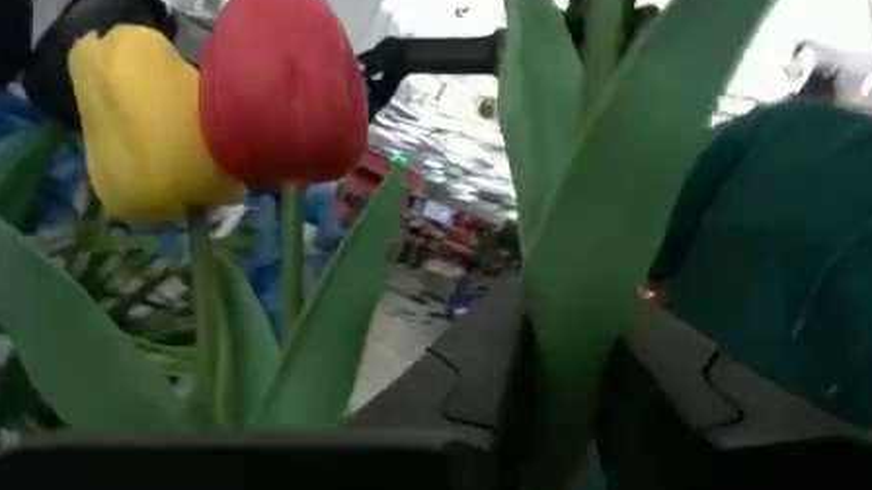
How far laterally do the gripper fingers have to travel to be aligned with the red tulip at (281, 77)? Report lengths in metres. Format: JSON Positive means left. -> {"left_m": 0.053}
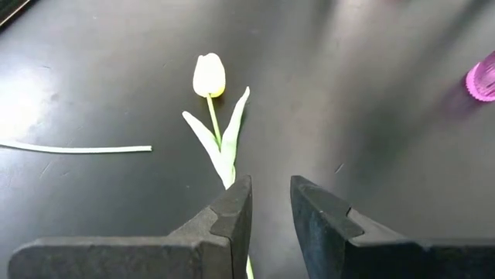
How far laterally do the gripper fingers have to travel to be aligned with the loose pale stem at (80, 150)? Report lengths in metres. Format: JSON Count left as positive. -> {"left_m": 0.186}
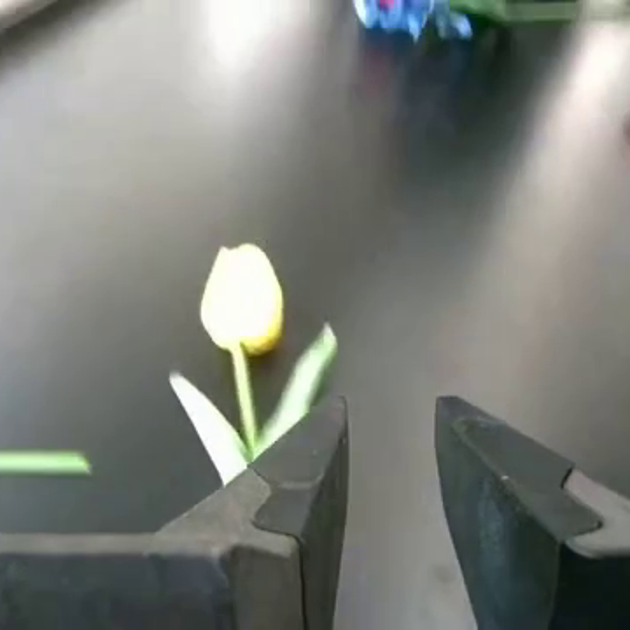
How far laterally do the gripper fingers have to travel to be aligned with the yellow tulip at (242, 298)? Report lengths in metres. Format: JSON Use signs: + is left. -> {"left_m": 0.058}
